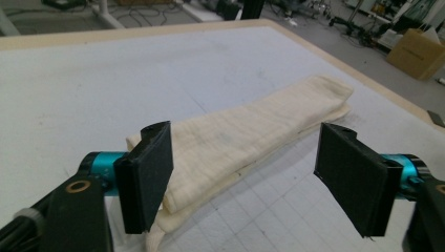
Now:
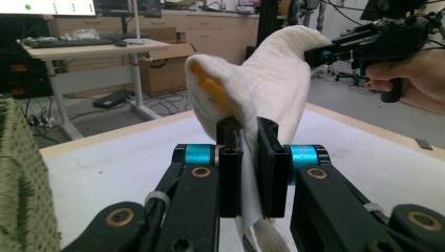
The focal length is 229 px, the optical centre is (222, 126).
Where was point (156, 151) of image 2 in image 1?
[90, 81]
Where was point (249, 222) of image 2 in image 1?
moved
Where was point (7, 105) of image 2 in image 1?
out of view
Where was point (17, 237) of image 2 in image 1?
out of view
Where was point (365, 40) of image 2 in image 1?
out of view
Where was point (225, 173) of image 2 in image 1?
on the gripper
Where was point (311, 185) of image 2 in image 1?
on the gripper
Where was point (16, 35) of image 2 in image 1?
out of view
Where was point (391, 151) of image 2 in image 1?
[408, 125]
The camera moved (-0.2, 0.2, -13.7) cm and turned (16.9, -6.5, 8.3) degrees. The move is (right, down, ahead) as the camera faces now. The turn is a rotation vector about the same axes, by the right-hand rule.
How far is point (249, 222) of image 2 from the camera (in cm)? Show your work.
Same point in image 1: it moved, so can't triangulate
Depth by eye ≈ 8.2 cm
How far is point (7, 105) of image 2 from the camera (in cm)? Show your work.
Same point in image 1: out of view, so can't triangulate
Depth by eye ≈ 27.9 cm
